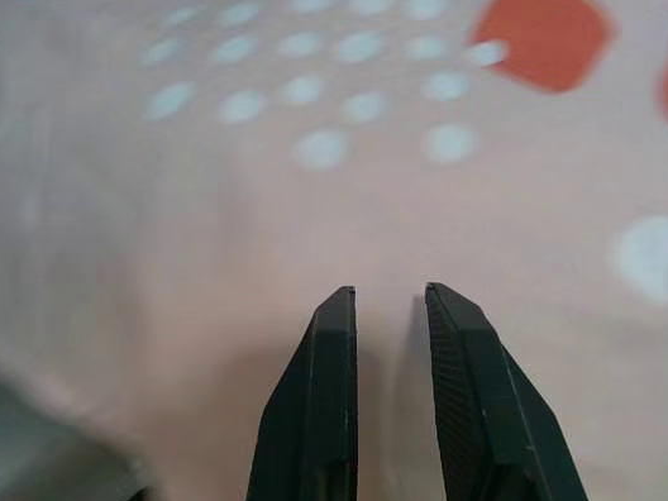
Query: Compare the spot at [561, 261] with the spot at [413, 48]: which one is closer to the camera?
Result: The spot at [561, 261].
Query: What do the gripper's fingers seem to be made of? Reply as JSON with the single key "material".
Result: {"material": "plastic"}
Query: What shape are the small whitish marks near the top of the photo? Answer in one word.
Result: Oval
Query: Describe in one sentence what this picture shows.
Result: Two dark, tapered gripper fingers point toward a blurry, pale pinkish surface printed with whitish dots and reddish-orange patches.
